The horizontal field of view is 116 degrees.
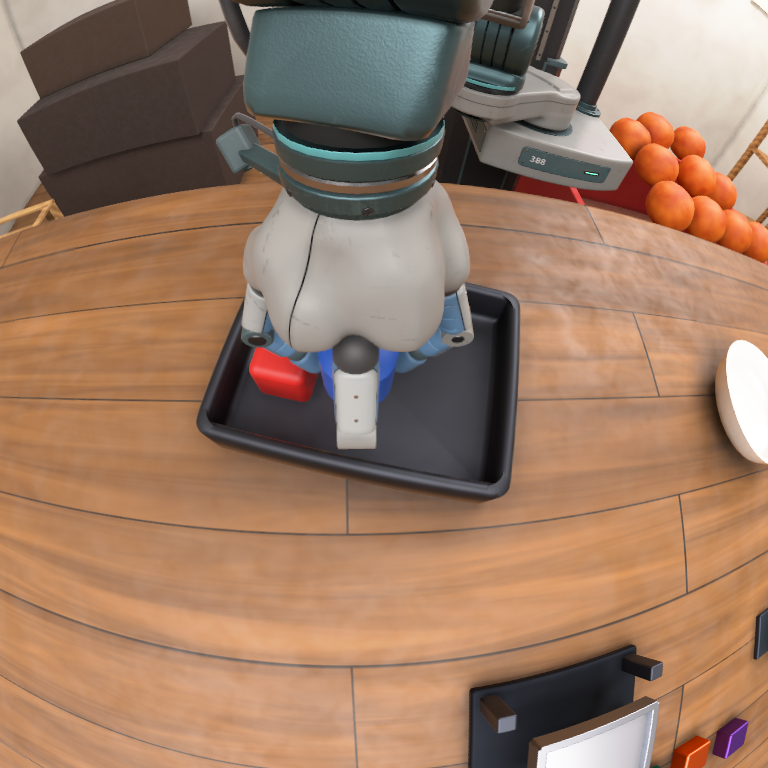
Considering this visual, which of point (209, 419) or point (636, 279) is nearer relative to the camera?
point (209, 419)

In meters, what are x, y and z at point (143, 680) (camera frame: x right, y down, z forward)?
(-0.225, 0.277, 0.224)

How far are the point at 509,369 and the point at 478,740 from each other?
13.39 inches

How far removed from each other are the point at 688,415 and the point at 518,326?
0.909 feet

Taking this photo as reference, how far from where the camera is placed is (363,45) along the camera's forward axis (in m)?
0.069

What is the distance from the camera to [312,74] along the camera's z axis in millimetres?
77

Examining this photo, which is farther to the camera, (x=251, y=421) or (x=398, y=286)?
(x=251, y=421)

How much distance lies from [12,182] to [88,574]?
2920mm

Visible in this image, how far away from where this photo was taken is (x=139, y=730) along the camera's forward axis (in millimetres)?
198

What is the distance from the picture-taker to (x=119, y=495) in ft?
0.962

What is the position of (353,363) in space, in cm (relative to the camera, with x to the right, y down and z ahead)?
(-1.3, -0.9, 16.4)

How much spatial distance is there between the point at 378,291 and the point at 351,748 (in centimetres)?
36.4

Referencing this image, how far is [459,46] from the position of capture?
68 millimetres

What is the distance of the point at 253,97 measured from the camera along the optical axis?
0.277 ft

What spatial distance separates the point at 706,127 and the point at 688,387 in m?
3.358

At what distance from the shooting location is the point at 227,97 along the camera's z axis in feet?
4.173

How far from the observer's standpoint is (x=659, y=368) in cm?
39.1

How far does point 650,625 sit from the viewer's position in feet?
0.885

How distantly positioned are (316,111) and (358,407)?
0.429 ft

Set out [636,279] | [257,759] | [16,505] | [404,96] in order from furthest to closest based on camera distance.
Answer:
[636,279], [16,505], [257,759], [404,96]

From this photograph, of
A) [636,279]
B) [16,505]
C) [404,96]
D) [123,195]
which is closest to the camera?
[404,96]

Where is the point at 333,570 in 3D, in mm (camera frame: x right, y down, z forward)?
(-42, 156, 288)

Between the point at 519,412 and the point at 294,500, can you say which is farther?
the point at 519,412
